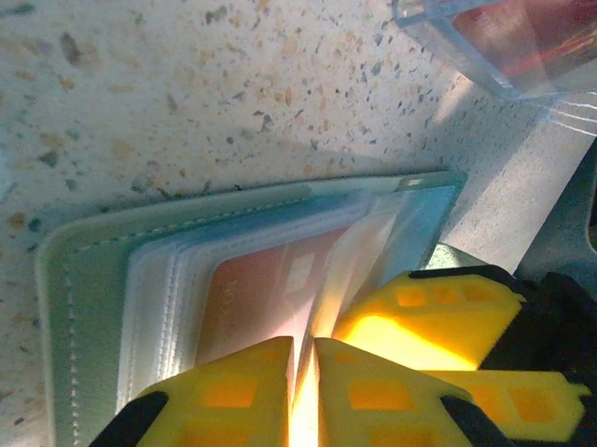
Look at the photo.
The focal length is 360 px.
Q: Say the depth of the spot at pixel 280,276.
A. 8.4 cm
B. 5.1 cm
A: A
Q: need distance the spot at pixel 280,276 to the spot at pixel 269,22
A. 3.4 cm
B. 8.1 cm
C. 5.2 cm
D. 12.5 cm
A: C
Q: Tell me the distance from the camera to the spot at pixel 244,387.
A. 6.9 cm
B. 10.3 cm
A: A
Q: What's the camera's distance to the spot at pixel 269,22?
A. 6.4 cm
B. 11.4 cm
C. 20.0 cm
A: A
